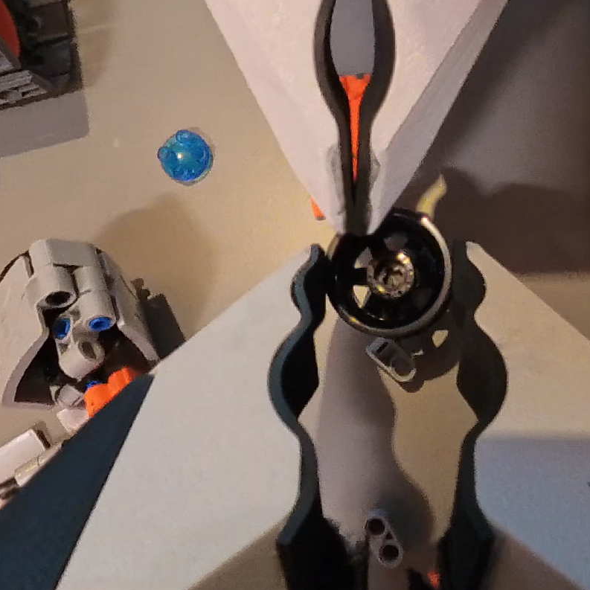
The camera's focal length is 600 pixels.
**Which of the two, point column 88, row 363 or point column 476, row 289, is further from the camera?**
Point column 88, row 363.

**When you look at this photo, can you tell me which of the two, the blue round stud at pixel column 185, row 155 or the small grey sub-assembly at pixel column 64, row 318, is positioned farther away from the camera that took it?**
The blue round stud.

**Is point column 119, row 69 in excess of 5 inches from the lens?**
Yes.

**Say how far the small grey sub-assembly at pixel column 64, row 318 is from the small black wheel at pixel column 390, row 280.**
3.2 inches.

